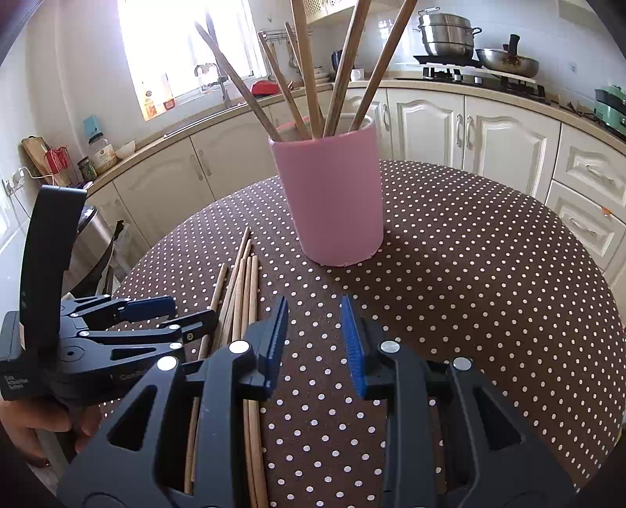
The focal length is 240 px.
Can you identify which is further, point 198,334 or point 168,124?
point 168,124

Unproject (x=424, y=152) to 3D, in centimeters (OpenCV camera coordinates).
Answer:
(52.7, -42.1, 102.4)

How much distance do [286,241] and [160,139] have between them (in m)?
1.29

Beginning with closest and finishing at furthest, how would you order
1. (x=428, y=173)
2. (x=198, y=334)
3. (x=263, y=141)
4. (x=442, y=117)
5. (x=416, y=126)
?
(x=198, y=334), (x=428, y=173), (x=442, y=117), (x=416, y=126), (x=263, y=141)

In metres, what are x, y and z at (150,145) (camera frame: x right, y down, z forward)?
(-0.802, -0.462, 0.914)

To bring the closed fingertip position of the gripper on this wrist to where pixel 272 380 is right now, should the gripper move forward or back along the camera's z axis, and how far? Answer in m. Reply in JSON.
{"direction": "back", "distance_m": 0.059}

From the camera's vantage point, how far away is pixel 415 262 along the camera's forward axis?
0.628ft

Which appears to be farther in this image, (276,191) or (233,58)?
(233,58)

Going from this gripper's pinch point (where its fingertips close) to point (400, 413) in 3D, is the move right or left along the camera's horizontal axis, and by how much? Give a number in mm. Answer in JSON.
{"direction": "right", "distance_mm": 21}

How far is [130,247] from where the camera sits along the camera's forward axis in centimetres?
95.3

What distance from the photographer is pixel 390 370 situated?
2.75 inches

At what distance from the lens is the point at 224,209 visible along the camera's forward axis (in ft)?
1.10

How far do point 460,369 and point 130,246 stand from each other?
1319mm

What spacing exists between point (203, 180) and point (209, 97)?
752 millimetres

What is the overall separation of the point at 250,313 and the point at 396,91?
115.8 cm

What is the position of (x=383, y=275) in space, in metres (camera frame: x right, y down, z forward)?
(0.056, 0.028, 0.189)

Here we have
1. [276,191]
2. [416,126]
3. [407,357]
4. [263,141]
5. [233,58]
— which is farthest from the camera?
[233,58]

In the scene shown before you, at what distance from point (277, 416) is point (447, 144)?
1.11 meters

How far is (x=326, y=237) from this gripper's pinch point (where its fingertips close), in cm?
7.4

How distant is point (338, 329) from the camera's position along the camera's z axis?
160mm

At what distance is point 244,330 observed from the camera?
0.17 m

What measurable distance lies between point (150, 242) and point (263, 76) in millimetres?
1423

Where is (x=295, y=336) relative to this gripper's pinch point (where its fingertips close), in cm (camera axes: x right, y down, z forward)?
(-1.5, 3.2, 3.3)

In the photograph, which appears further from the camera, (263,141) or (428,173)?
(263,141)

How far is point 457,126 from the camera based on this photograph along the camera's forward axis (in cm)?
78.6

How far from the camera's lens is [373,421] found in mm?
105

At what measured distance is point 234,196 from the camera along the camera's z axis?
0.37m
